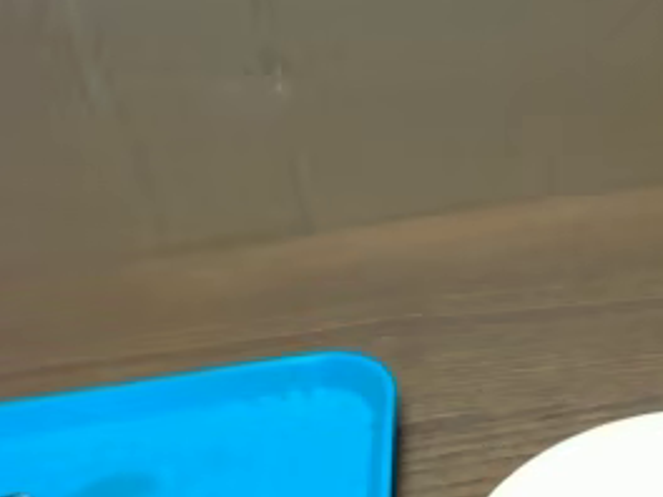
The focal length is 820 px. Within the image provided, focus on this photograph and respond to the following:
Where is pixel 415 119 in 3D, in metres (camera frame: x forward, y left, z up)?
(0.603, -0.064, 0.096)

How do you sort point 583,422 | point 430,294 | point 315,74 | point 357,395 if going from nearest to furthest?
point 583,422 → point 357,395 → point 430,294 → point 315,74

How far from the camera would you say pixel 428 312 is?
497 millimetres

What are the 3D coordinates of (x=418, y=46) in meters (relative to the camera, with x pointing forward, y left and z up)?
(0.580, -0.063, 0.145)

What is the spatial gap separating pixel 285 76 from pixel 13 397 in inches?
11.14

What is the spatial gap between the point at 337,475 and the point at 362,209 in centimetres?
29.5

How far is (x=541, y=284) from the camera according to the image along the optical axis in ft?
1.61

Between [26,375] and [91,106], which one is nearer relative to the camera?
[26,375]

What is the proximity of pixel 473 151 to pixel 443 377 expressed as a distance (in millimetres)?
229

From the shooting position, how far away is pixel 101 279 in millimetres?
667

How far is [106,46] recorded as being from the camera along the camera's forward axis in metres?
0.63

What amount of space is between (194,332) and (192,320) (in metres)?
0.02

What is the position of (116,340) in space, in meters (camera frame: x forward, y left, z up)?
(0.565, 0.140, -0.061)

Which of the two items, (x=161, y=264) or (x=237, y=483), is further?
(x=161, y=264)

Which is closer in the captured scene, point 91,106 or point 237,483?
point 237,483

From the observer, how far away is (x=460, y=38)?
572 millimetres

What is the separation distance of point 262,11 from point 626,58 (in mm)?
262

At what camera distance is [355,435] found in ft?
1.32

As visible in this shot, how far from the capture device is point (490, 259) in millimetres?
539

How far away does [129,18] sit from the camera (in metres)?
0.61

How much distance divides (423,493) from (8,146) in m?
0.47

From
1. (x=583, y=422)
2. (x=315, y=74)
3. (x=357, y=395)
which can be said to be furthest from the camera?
(x=315, y=74)

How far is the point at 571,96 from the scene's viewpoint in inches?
22.51
